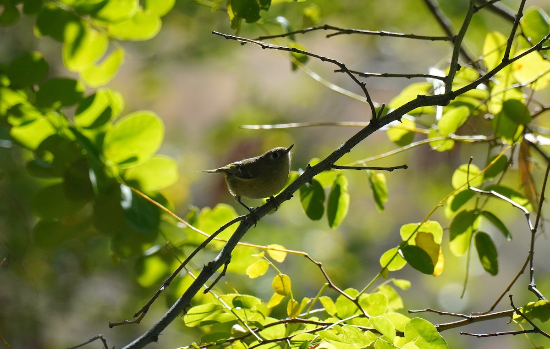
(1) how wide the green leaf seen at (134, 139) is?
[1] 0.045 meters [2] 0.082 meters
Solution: 1
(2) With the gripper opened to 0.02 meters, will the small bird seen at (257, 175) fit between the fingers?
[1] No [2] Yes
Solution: 1
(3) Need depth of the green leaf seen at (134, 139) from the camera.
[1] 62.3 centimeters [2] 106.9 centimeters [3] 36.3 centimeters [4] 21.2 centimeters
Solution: 1
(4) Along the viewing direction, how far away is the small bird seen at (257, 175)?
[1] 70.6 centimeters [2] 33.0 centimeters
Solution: 1
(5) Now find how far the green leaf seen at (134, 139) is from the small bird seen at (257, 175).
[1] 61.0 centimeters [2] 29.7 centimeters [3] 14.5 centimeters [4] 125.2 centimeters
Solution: 3
